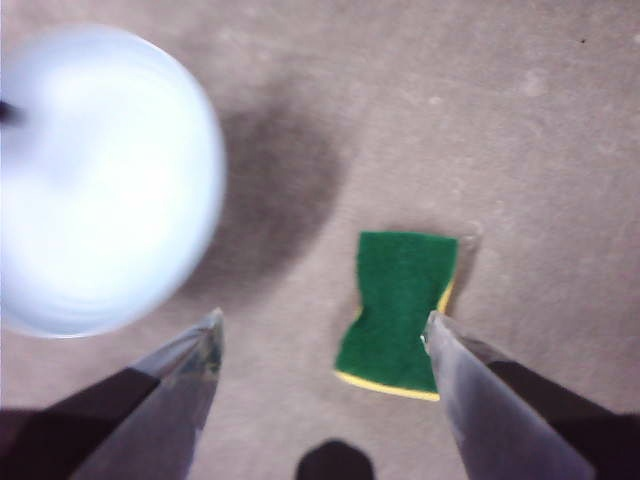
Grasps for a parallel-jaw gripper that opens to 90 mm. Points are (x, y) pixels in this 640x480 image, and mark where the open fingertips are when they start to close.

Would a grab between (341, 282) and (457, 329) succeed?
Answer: Yes

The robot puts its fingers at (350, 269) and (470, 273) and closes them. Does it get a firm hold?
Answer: Yes

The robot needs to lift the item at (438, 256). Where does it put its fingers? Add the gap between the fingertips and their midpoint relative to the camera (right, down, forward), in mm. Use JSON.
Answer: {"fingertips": [[352, 306], [454, 322]], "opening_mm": 71, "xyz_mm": [51, 52, 312]}

